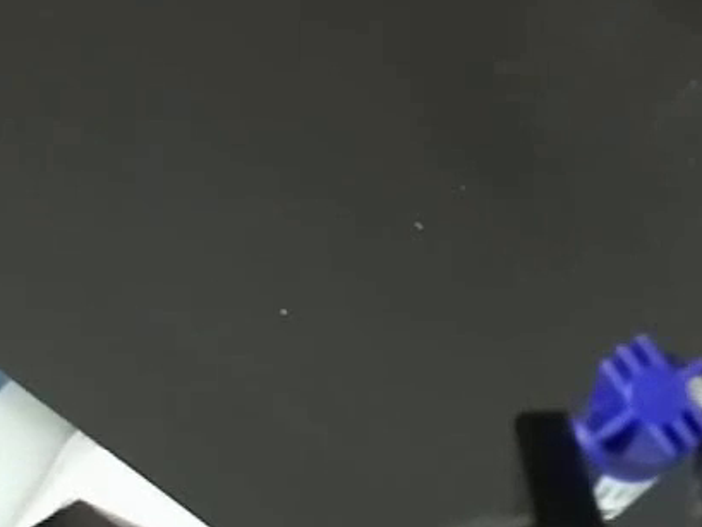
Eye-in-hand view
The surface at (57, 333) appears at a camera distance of 20.1 in.
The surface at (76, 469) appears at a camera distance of 37.3 in.
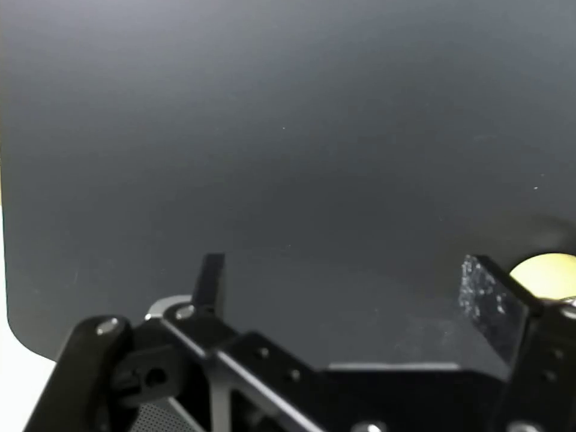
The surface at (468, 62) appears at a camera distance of 15.0 in.
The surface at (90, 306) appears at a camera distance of 23.7 in.
